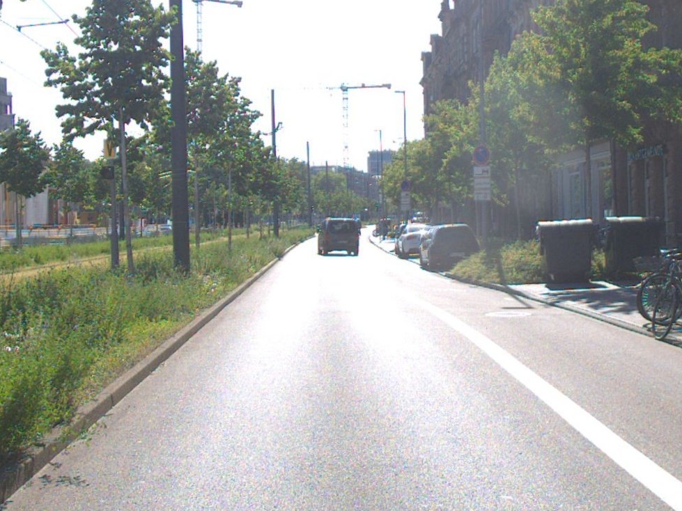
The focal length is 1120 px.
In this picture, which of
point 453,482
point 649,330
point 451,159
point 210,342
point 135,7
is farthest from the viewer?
point 451,159

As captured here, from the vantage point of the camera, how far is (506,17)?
65.6m

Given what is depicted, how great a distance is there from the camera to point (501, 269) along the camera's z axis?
2856 cm

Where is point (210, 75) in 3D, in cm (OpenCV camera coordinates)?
(-332, -436, 2846)

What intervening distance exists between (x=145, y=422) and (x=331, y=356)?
461 centimetres

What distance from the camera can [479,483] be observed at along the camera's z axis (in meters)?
6.88

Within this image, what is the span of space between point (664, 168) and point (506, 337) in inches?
977

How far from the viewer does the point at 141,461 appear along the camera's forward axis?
7.36m

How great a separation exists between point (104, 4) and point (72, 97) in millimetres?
1600

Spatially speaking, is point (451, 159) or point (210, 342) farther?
point (451, 159)

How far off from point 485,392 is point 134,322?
17.5 feet

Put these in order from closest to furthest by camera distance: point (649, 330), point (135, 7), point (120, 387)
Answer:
point (120, 387), point (649, 330), point (135, 7)

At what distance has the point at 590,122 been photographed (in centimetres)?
2800

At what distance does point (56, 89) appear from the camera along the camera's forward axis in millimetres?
18742

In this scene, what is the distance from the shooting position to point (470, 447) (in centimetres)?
793

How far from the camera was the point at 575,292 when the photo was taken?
942 inches

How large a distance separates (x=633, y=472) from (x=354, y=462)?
1778 mm

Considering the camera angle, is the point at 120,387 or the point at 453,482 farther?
the point at 120,387

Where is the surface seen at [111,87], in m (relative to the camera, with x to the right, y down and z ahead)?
(-3.79, -2.65, 18.49)

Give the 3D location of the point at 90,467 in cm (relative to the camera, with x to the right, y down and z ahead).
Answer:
(-158, 127, 712)

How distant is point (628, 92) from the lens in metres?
28.1

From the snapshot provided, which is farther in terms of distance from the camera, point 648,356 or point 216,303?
point 216,303

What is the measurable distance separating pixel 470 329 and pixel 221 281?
25.2 ft
